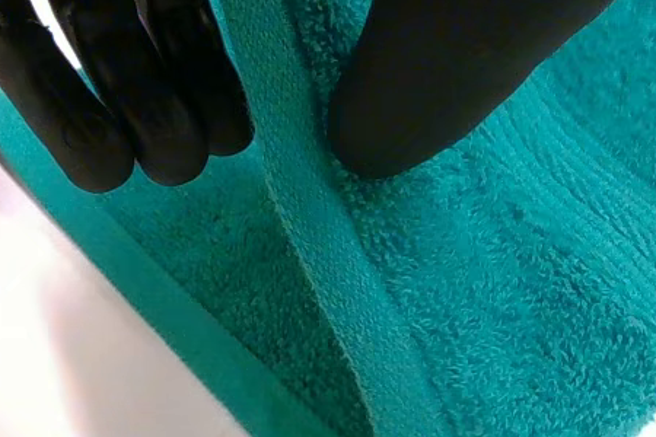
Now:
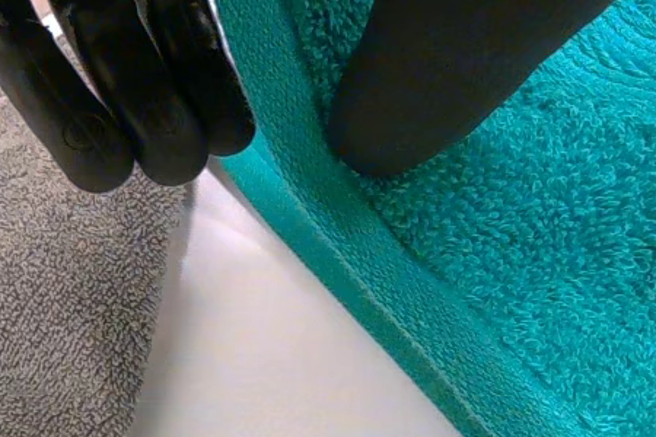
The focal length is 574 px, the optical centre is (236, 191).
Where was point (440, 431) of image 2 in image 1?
[193, 402]
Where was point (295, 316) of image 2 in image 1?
[66, 307]
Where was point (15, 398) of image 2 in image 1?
out of view
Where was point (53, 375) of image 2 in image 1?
out of view
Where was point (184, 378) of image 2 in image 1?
out of view
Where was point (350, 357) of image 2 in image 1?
[116, 342]
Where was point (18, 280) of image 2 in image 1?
out of view
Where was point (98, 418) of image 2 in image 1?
out of view
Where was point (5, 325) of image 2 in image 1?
out of view
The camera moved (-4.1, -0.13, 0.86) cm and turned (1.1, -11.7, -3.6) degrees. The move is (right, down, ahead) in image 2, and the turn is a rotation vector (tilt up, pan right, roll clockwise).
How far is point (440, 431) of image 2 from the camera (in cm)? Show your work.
Same point in image 1: (193, 402)
Lens distortion: small
Corrected for the turn = (193, 402) rotated by (-1.1, 11.7, 3.6) degrees = (297, 416)
Parallax in x = 297 - 440 = -143 px
Pixels from centre = 297 - 236 = 61 px
Depth = (focal length · move right - pixels from centre · move ahead) / parallax = (574 · (-4.1) - 61 · 0.86) / (-143) = (-2353.4 - 52.46) / (-143) = -2405.86 / (-143) = 16.8 cm
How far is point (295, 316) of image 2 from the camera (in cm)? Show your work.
Same point in image 1: (66, 307)
Lens distortion: small
Corrected for the turn = (66, 307) rotated by (-1.1, 11.7, 3.6) degrees = (180, 307)
Parallax in x = 180 - 295 = -115 px
Pixels from centre = 180 - 236 = -56 px
Depth = (focal length · move right - pixels from centre · move ahead) / parallax = (574 · (-4.1) - (-56) · 0.86) / (-115) = (-2353.4 - (-48.16)) / (-115) = -2305.24 / (-115) = 20.0 cm
